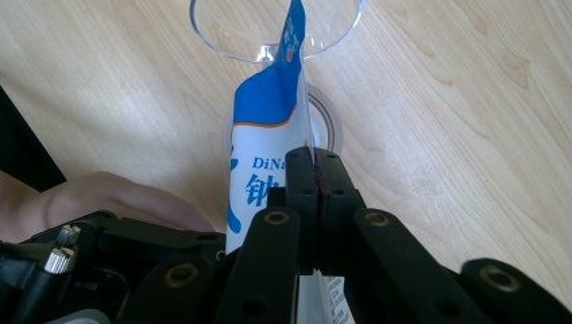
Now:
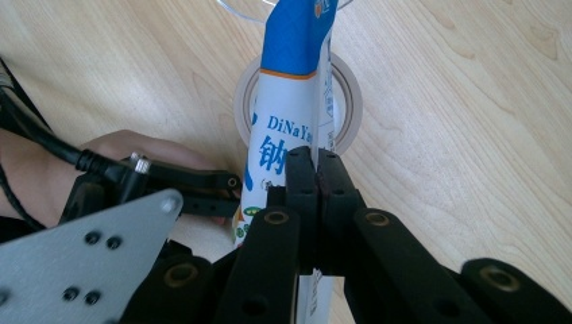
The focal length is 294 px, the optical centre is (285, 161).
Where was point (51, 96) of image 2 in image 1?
[43, 112]
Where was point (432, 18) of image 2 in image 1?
[413, 45]
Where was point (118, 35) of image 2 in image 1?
[110, 54]
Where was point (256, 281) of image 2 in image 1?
on the gripper
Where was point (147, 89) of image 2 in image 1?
[139, 108]
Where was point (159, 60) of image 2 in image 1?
[151, 79]
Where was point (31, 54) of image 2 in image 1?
[23, 71]
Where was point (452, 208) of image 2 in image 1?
[429, 225]
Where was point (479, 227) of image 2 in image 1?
[454, 243]
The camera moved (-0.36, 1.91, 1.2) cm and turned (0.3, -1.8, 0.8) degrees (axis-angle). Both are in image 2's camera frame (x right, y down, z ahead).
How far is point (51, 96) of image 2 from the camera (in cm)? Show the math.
In image 1: (43, 112)
Lens distortion: small
Corrected for the turn = (43, 112) rotated by (-0.3, 1.8, -0.8) degrees = (58, 118)
Parallax in y = 118 - 96 = 22 px
Pixels from centre = 118 - 161 = -43 px
Depth = (focal length × move down - pixels from centre × move ahead) / parallax = (294 × 1.91 - (-43) × 1.2) / 22 = (561.54 - (-51.6)) / 22 = 613.14 / 22 = 27.9 cm
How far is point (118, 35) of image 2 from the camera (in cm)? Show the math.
In image 1: (110, 54)
Lens distortion: small
Corrected for the turn = (110, 54) rotated by (-0.3, 1.8, -0.8) degrees = (121, 60)
Parallax in y = 60 - 35 = 25 px
Pixels from centre = 60 - 161 = -101 px
Depth = (focal length × move down - pixels from centre × move ahead) / parallax = (294 × 1.91 - (-101) × 1.2) / 25 = (561.54 - (-121.2)) / 25 = 682.74 / 25 = 27.3 cm
